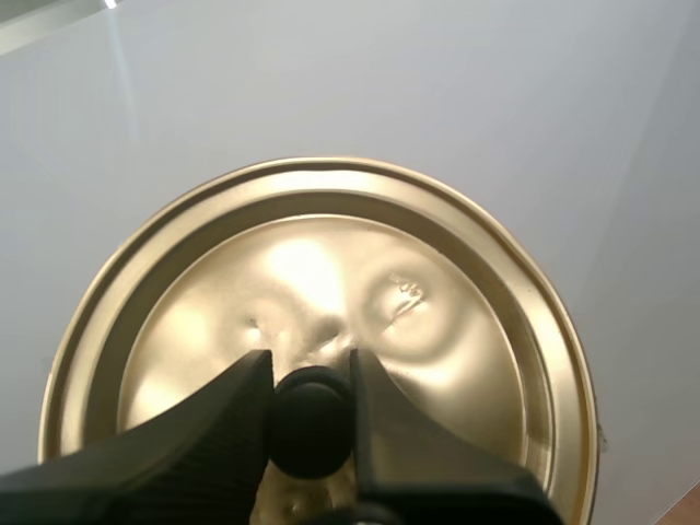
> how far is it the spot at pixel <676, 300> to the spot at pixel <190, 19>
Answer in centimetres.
66.6
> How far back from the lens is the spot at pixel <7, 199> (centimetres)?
43.4
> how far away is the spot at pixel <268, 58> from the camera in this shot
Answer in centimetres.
48.3
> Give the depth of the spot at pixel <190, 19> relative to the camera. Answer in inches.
18.9
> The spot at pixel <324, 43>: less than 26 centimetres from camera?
no
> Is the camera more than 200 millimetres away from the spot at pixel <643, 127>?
yes
